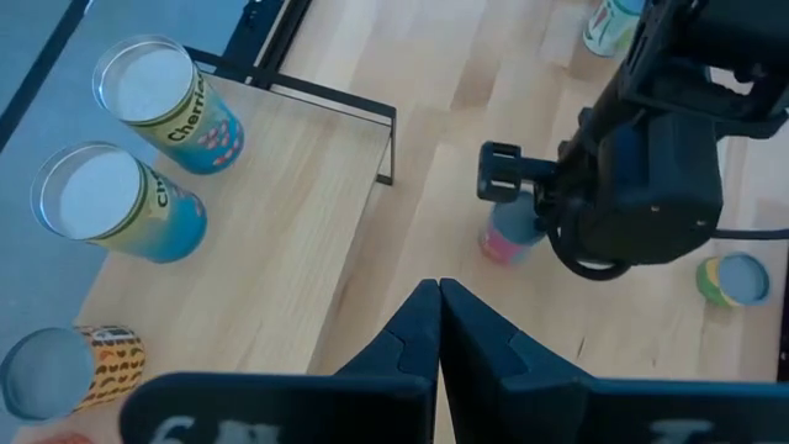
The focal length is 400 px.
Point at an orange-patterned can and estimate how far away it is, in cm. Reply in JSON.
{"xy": [72, 368], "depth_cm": 26.8}
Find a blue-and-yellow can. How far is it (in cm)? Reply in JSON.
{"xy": [105, 202], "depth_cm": 25.6}
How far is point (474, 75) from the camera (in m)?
0.559
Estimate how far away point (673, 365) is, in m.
0.470
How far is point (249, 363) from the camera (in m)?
0.324
